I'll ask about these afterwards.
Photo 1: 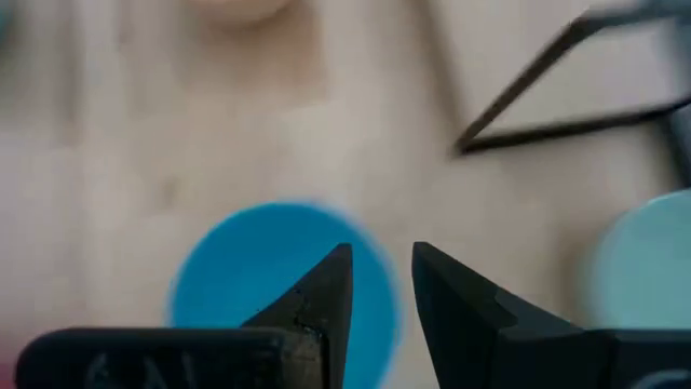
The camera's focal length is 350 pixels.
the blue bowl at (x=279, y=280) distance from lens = 27.8 cm
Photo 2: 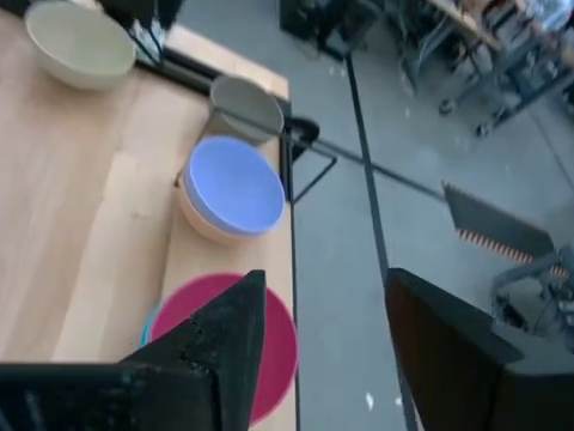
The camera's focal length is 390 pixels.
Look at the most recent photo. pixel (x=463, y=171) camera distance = 322.1 cm
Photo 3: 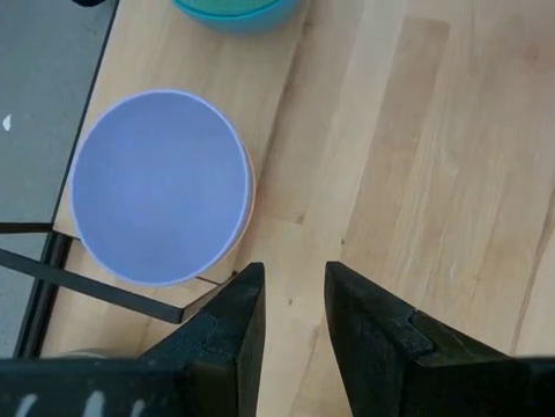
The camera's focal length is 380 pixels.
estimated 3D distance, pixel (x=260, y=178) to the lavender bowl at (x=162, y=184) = 12.0 cm
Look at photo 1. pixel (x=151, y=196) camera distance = 30.2 cm
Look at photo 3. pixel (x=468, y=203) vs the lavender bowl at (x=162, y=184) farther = pixel (x=468, y=203)
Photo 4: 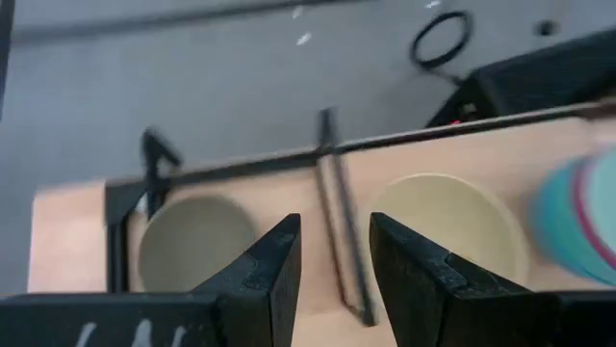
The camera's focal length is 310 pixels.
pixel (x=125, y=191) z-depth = 42.8 cm
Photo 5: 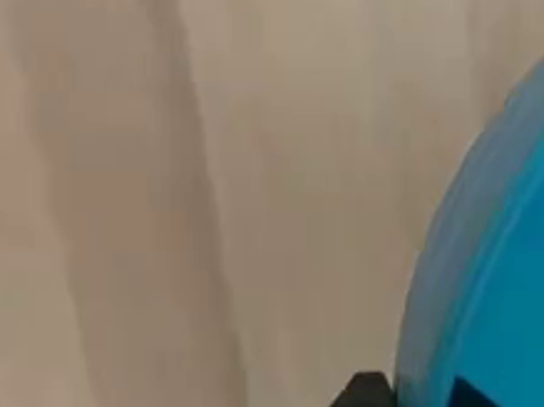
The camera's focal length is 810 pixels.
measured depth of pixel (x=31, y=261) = 25.1 cm
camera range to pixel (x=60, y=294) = 25.3 cm
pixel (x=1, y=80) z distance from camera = 24.6 cm
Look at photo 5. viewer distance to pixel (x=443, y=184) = 20.6 cm
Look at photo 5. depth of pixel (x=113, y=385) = 25.5 cm
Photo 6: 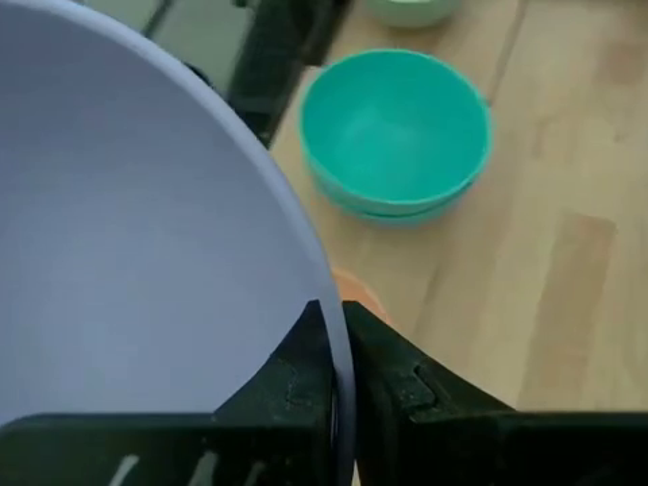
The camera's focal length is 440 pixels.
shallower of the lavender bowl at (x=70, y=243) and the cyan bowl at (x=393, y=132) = the lavender bowl
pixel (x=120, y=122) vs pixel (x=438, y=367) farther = pixel (x=120, y=122)
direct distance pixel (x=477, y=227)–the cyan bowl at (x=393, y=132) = 12.9 cm
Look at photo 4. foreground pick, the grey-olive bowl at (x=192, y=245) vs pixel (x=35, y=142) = the grey-olive bowl at (x=192, y=245)
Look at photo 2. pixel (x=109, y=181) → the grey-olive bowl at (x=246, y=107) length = 30.2 cm
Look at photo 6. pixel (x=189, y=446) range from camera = 3.4 cm
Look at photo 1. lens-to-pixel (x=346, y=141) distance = 31.5 cm
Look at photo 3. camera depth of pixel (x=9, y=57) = 136.3 cm
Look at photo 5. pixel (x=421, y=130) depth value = 20.4 cm
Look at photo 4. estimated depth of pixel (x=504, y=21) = 160.4 cm
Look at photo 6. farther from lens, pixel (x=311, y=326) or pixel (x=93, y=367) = pixel (x=93, y=367)
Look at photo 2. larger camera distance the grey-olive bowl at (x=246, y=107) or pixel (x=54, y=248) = the grey-olive bowl at (x=246, y=107)
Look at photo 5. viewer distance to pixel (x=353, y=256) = 20.7 cm
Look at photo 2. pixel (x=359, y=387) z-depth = 163.6 cm
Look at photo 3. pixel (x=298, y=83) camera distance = 41.2 cm
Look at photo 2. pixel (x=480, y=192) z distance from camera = 318.4 cm
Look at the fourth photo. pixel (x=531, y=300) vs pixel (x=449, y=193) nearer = pixel (x=531, y=300)
